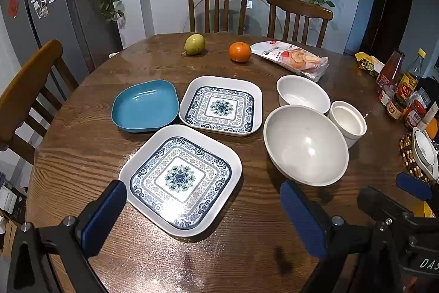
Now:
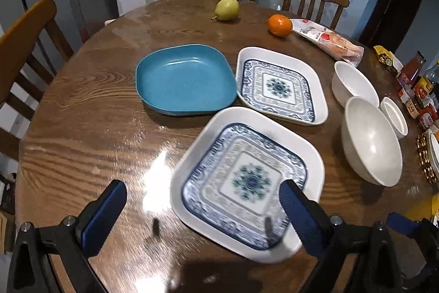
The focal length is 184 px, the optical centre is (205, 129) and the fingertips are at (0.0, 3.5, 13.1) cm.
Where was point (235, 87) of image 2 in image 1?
[178, 110]
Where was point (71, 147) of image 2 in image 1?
[70, 153]
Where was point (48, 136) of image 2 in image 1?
[55, 146]
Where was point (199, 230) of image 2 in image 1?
[136, 207]
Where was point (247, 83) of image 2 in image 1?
[194, 106]
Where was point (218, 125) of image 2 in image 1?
[160, 138]
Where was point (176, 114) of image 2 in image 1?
[135, 131]
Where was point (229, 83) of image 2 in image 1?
[175, 108]
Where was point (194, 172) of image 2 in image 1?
[141, 169]
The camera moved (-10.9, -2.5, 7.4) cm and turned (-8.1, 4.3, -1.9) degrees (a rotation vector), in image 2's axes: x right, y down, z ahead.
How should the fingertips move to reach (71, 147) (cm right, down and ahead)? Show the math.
In image 1: (70, 153)
Lens distortion: too large to triangulate
Depth by eye ≈ 19.1 cm
Right of the camera ≈ -17.6 cm
Down from the camera ≈ 2.4 cm
From the fingertips = (right, down, depth) − fingertips = (-17.6, 2.4, 19.1) − (0.0, 3.5, 13.1) = (-17.6, -1.1, 6.0) cm
Between the fingers? no
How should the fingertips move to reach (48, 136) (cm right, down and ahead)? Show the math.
In image 1: (55, 146)
Lens distortion: too large to triangulate
Depth by eye ≈ 19.4 cm
Right of the camera ≈ -22.9 cm
Down from the camera ≈ 1.0 cm
From the fingertips = (right, down, depth) − fingertips = (-22.9, 1.0, 19.4) − (0.0, 3.5, 13.1) = (-22.9, -2.5, 6.3) cm
Between the fingers? no
